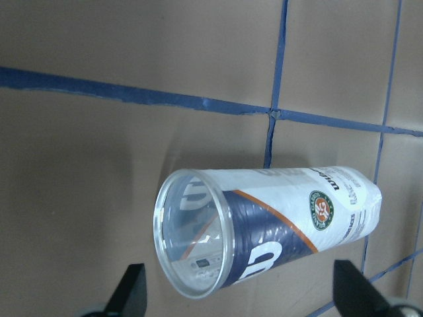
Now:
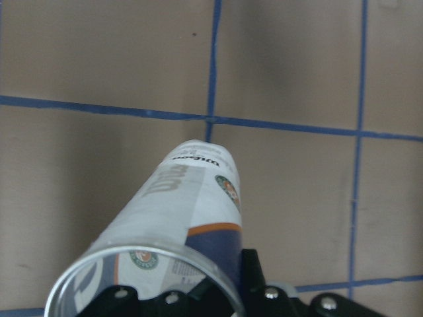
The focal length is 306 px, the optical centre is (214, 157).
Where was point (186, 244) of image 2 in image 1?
moved
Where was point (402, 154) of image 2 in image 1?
[404, 149]
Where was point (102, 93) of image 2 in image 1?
[140, 64]
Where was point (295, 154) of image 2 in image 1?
[341, 156]
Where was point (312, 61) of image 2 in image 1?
[363, 42]
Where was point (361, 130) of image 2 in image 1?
[385, 125]
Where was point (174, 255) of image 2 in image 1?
moved
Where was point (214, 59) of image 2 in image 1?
[284, 24]
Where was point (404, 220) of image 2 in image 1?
[398, 213]
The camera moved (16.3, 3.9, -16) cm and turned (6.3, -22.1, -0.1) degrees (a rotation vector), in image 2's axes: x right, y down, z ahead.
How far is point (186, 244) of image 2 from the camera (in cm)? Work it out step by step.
Same point in image 1: it moved, so can't triangulate
Depth ≈ 13.4 cm
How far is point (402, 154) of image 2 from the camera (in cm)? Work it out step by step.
Same point in image 1: (404, 149)
Lens distortion: small
Corrected for the turn = (404, 149) rotated by (-6.3, 22.1, 0.1) degrees = (636, 188)
Parallax in x = 636 − 402 = 234 px
Pixels from centre = 636 − 214 = 422 px
Depth = (focal length × move right − pixels from centre × move ahead) ÷ parallax = (306 × 16.3 − 422 × (-16)) ÷ 234 = (4987.8 − (-6752)) ÷ 234 = 11739.8 ÷ 234 = 50.2 cm
